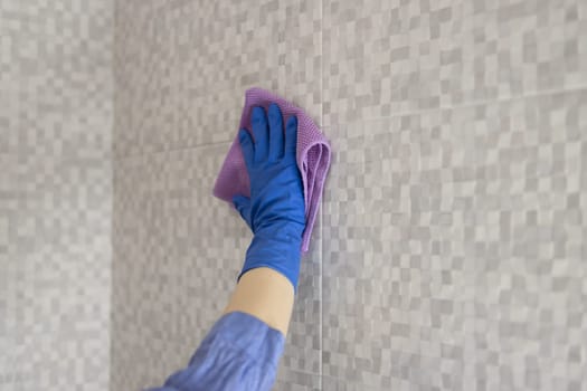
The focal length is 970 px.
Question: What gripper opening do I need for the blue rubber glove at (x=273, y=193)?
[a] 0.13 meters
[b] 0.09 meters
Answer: b

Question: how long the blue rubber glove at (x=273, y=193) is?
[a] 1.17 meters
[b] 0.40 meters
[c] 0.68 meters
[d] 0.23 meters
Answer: d

